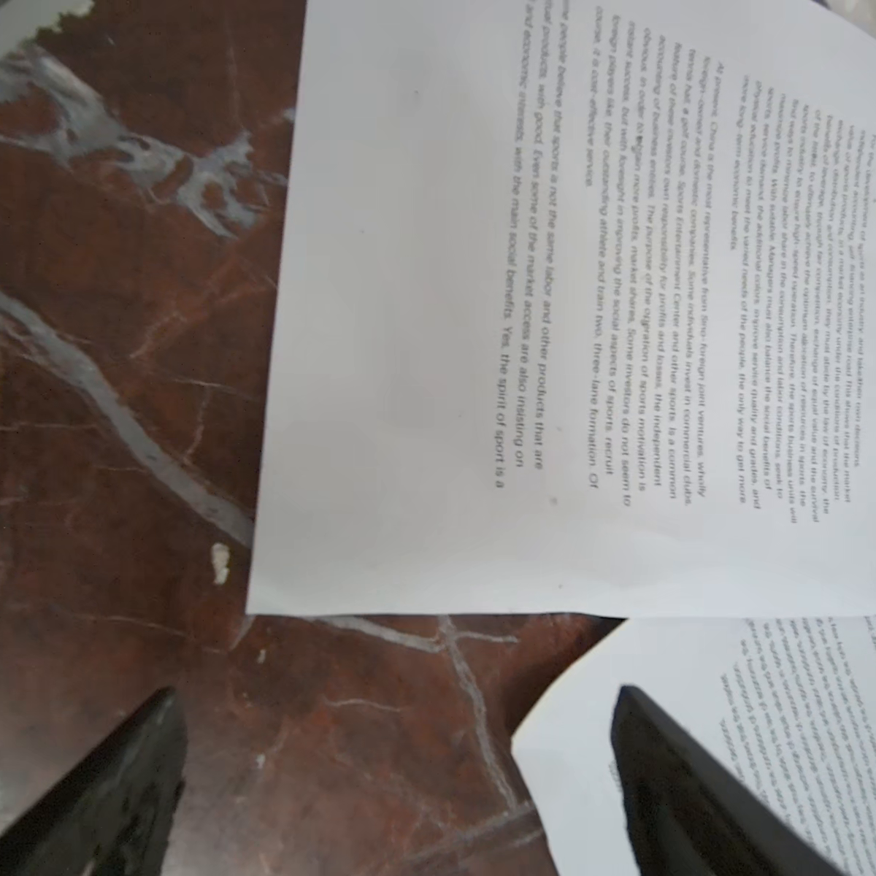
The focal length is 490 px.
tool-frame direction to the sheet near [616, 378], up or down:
up
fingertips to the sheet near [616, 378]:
4.5 inches
